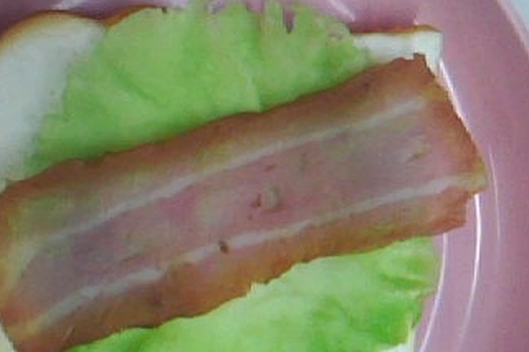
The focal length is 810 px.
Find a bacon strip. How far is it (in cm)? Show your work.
Position in the image: (154, 232)
Opposite edges: (203, 126), (251, 282)
Size in pixels = √((251 − 203)² + (282 − 126)²) = 163 px
Physical size ≈ 4.1 cm
Distance = focal length × physical size / size in pixels = 810 × 4.1 / 163 = 20.4 cm
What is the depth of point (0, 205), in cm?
17.6
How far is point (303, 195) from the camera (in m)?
0.207
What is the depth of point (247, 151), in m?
0.198
